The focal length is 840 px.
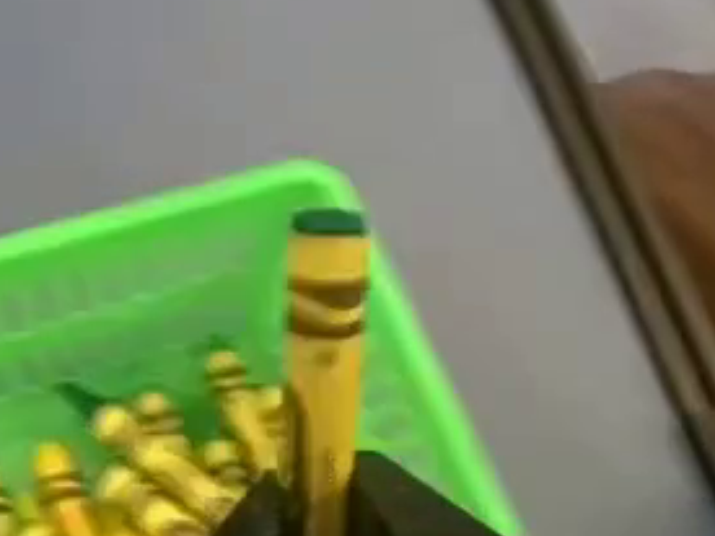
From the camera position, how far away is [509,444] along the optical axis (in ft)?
0.733

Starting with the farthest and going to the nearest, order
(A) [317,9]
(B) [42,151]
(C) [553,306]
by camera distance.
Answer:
(A) [317,9]
(C) [553,306]
(B) [42,151]

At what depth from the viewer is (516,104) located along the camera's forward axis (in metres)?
0.280

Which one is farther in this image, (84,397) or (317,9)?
(317,9)

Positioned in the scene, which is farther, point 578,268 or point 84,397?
point 578,268

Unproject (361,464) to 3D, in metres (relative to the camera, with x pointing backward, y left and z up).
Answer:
(-0.100, 0.000, -0.024)

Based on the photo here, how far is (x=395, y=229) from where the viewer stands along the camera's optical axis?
0.246 metres

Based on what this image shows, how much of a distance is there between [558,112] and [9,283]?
0.616 feet

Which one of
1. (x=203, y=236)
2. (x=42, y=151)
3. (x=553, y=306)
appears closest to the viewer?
(x=203, y=236)

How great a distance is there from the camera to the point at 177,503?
17.6 cm

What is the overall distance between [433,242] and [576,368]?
52 millimetres

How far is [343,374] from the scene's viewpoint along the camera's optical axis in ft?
0.304

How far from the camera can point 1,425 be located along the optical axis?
17.4 centimetres

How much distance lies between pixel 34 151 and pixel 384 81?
10.9 cm

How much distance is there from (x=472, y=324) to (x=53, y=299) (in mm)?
120

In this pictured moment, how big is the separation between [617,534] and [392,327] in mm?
100

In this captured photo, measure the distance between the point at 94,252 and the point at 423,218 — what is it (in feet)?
0.382

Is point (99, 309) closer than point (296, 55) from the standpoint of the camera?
Yes

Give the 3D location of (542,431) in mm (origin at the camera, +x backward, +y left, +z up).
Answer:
(-229, -48, -43)

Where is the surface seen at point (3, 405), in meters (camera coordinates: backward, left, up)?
(-0.173, 0.078, -0.030)

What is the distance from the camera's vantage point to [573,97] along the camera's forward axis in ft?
0.937

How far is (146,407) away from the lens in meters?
0.185

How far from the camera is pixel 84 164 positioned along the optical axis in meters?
0.227
